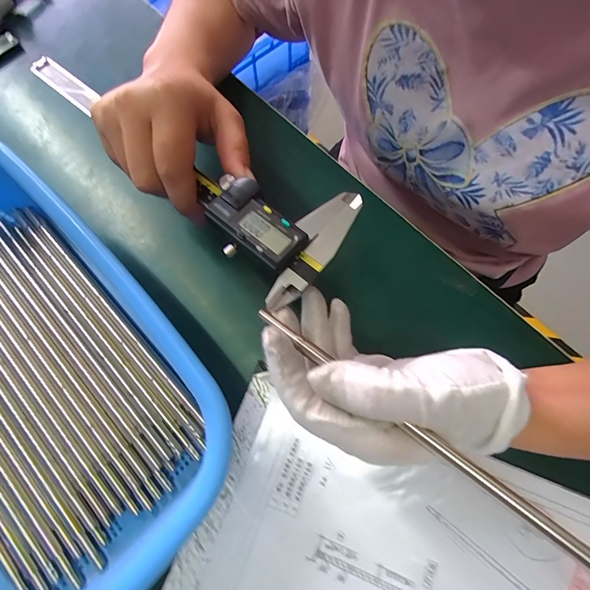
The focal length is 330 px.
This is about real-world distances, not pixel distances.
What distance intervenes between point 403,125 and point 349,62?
0.182 feet

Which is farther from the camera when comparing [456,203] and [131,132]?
[456,203]

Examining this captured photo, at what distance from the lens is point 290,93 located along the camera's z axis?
0.718 m

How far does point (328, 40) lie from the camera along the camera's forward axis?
0.222 metres

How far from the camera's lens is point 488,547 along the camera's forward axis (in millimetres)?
203

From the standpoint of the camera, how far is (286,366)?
16.1 cm

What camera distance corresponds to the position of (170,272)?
26.7 centimetres

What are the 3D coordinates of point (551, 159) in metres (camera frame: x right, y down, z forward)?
(0.148, -0.078, 0.192)

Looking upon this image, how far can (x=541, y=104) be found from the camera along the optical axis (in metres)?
0.186

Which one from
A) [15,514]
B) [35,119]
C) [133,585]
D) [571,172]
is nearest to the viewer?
[133,585]

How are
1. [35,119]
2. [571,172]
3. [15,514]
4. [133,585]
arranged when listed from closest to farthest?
1. [133,585]
2. [571,172]
3. [15,514]
4. [35,119]

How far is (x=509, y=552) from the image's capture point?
0.202 metres

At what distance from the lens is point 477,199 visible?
229 millimetres

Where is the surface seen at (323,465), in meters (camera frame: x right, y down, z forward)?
(0.019, 0.110, 0.215)

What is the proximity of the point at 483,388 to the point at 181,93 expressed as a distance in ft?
0.705

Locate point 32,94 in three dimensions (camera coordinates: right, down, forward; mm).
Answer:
(-249, -190, 316)

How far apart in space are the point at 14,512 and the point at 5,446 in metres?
0.042

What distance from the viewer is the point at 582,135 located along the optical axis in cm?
17.7

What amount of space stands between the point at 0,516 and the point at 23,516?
14mm

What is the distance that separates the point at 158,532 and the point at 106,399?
10.3 cm

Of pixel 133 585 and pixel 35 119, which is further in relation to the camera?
pixel 35 119

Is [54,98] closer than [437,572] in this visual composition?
No

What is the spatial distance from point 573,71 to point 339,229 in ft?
0.459
